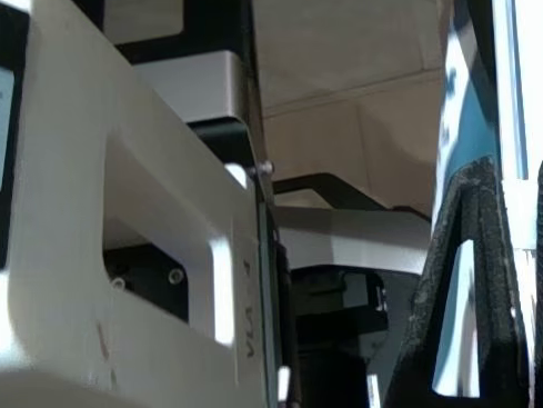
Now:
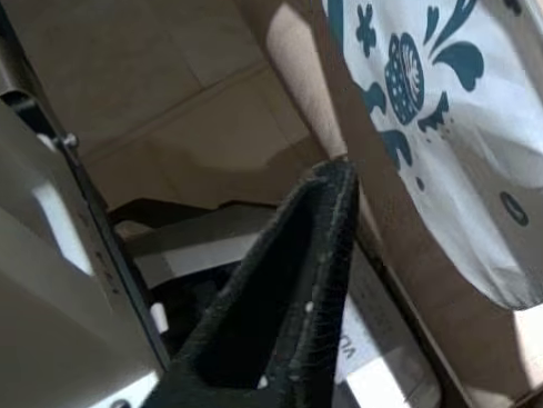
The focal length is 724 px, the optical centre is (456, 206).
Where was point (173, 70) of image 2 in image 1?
[403, 42]
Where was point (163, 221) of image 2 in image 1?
[341, 203]
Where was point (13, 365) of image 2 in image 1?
out of view
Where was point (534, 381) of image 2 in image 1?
out of view
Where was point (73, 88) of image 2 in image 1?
[312, 32]
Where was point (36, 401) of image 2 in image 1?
out of view
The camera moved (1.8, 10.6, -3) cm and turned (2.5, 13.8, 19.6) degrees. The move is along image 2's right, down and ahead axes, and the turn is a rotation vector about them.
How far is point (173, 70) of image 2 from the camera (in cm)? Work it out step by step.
Same point in image 1: (403, 42)
Lens distortion: small
With the camera's turn undone = (403, 42) rotated by (-2.5, -13.8, -19.6) degrees = (175, 125)
Shift in y = 125 - 70 = 55 px
Pixels from centre = 125 - 206 = -81 px
Depth = (focal length × move down - pixels from centre × move ahead) / shift = (724 × 10.6 - (-81) × (-3)) / 55 = (7674.4 - 243) / 55 = 7431.4 / 55 = 135.1 cm
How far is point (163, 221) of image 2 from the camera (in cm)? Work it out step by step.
Same point in image 1: (341, 203)
Lens distortion: small
With the camera's turn undone = (341, 203) rotated by (-2.5, -13.8, -19.6) degrees = (166, 308)
Shift in y = 308 - 221 = 87 px
Pixels from centre = 308 - 206 = 102 px
Depth = (focal length × move down - pixels from centre × move ahead) / shift = (724 × 10.6 - 102 × (-3)) / 87 = (7674.4 - (-306)) / 87 = 7980.4 / 87 = 91.7 cm
